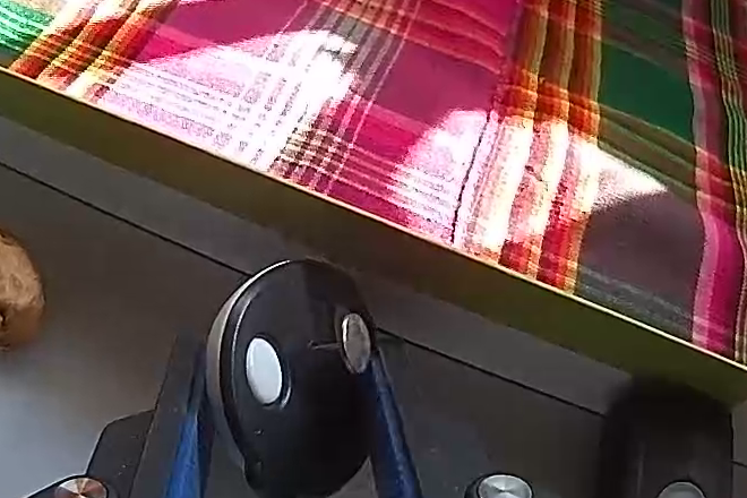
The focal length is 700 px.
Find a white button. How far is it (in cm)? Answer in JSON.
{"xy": [265, 375], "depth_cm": 10.4}
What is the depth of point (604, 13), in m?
0.229
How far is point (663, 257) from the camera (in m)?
0.163
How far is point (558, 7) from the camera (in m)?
0.227
